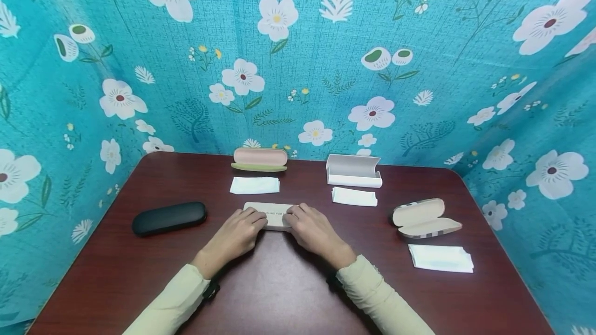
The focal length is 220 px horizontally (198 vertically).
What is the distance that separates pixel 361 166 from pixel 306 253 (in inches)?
13.45

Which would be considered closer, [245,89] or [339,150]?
[245,89]

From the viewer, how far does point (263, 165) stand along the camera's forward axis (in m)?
0.644

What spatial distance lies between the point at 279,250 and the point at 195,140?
1.378 ft

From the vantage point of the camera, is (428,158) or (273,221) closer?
(273,221)

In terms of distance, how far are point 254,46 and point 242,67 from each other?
0.176ft

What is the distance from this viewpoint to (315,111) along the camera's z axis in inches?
21.75

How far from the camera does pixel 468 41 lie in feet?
1.293

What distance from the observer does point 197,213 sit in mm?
529

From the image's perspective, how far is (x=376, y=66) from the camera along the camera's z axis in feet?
1.513

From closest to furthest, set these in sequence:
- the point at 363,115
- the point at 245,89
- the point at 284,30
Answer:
the point at 284,30, the point at 245,89, the point at 363,115

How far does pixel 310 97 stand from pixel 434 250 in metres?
0.509

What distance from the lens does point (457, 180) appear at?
734 millimetres

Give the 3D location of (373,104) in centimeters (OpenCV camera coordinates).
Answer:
(19.4, -17.0, 53.7)

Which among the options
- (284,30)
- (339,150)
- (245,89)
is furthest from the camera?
(339,150)

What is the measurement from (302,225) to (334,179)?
22.7 cm

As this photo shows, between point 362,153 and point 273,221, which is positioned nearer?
point 273,221

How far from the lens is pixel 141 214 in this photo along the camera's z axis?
1.660ft

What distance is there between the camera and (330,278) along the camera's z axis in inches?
18.97

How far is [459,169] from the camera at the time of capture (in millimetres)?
740

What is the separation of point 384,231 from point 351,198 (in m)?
0.123

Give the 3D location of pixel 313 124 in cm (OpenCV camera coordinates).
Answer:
(5.4, -12.7, 58.6)

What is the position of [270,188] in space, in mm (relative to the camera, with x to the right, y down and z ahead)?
(-65, 66, 619)
